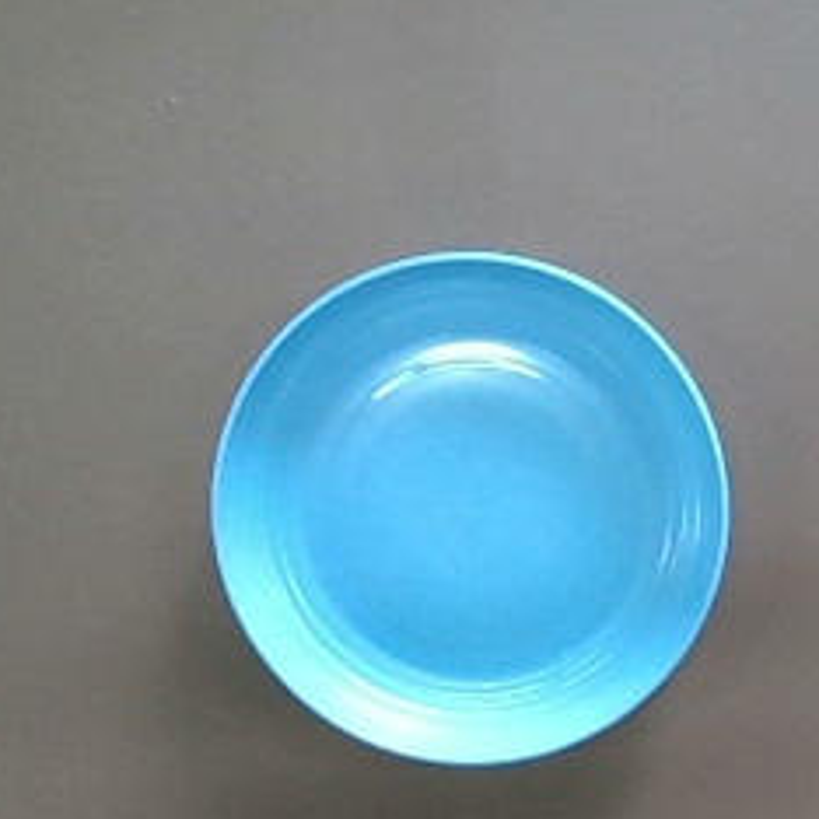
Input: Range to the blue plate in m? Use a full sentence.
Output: The depth at the blue plate is 0.535 metres.
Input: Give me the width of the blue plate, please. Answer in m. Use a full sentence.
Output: The span of the blue plate from edge to edge is 0.197 metres.
